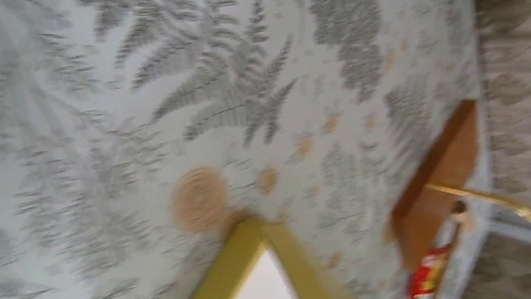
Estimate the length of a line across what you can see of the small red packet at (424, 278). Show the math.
Real span ≈ 7.7 cm
Endpoints: (417, 297), (438, 247)
Span in pixels = √((438 − 417)² + (297 − 247)²) = 54 px
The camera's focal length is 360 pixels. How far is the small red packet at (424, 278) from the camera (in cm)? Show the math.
Depth = focal length × real span / span in pixels = 360 × 7.7 / 54 = 51.3 cm
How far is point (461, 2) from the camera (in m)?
0.395
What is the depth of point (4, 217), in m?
0.144
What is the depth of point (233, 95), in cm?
20.9
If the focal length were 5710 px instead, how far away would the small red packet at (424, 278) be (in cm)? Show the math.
Depth = focal length × real span / span in pixels = 5710 × 7.7 / 54 = 814.2 cm
